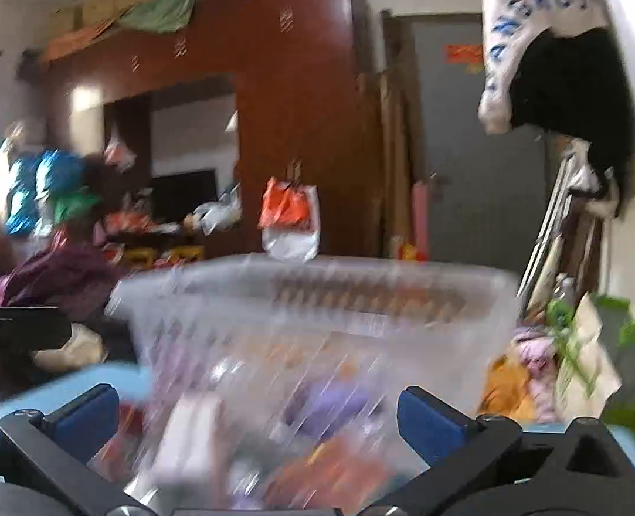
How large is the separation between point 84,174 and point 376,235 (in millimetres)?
2257

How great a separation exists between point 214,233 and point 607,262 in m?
2.227

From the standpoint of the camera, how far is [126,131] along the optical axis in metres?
3.124

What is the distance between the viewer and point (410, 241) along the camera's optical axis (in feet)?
8.818

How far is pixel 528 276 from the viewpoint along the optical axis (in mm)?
1754

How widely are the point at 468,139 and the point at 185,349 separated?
2.517 m

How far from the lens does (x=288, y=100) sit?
245.4 centimetres

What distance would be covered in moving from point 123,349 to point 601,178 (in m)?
1.430

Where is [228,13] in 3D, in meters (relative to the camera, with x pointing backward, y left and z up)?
(-2.474, 0.522, 1.593)

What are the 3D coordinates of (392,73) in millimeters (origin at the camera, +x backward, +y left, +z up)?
(-2699, -522, 1222)

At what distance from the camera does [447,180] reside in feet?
8.330

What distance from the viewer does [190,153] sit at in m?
3.237

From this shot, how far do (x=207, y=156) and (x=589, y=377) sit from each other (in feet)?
9.938

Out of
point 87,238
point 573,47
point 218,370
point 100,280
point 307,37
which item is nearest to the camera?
point 218,370

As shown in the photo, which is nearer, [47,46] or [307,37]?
[307,37]

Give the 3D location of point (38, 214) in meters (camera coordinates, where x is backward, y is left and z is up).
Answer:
(-2.775, 2.056, 0.360)

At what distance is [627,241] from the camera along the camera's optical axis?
108.5cm

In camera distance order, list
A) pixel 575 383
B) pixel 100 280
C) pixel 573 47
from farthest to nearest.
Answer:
pixel 100 280
pixel 573 47
pixel 575 383

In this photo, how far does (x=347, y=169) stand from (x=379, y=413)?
2268 mm

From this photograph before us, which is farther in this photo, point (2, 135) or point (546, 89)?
point (2, 135)

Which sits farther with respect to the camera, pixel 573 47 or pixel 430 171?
pixel 430 171

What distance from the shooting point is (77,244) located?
4.641ft

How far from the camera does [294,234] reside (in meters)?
2.499
